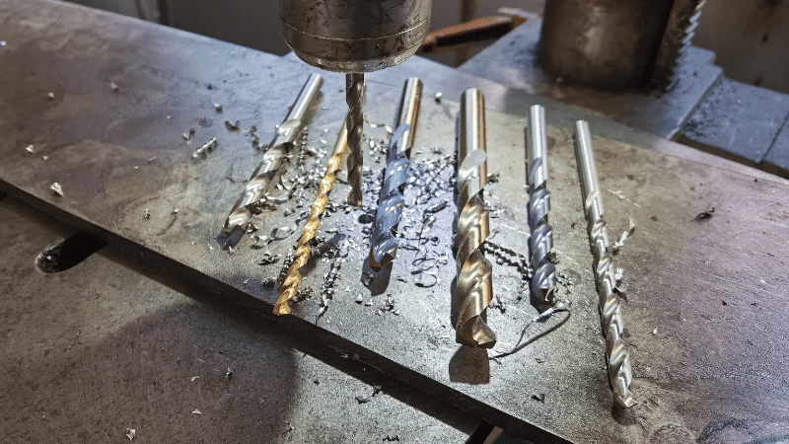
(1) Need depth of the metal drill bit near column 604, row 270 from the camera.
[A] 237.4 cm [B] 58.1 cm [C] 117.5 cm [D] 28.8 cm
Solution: [D] 28.8 cm
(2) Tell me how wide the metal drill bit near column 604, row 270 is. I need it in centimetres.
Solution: 0.6 cm.
